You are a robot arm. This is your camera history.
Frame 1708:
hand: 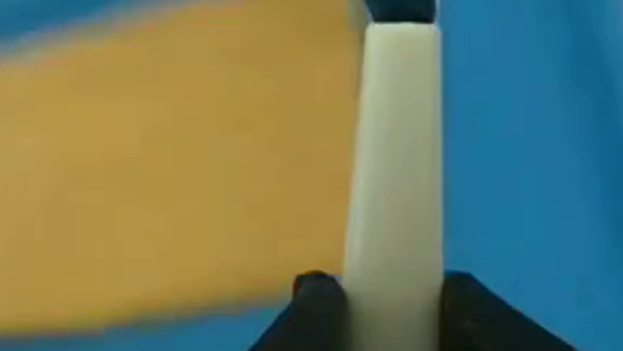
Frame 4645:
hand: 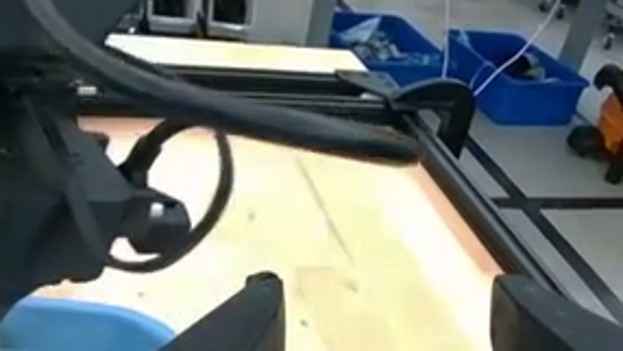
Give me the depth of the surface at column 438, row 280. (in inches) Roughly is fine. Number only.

20

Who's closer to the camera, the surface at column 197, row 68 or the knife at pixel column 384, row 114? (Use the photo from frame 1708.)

knife at pixel column 384, row 114

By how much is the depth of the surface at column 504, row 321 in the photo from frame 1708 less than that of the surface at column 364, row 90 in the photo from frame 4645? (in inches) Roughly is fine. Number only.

24

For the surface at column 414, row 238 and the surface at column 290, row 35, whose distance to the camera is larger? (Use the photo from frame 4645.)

surface at column 290, row 35

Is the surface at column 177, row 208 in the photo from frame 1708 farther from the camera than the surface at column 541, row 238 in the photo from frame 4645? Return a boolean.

False

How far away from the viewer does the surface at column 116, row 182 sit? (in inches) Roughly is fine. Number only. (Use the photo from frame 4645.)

8

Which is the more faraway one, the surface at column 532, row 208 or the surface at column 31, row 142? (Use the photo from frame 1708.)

surface at column 31, row 142

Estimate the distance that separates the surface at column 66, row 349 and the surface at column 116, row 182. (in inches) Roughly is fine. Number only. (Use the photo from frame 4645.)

8

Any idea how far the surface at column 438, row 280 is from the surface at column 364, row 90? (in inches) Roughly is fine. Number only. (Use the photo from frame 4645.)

10

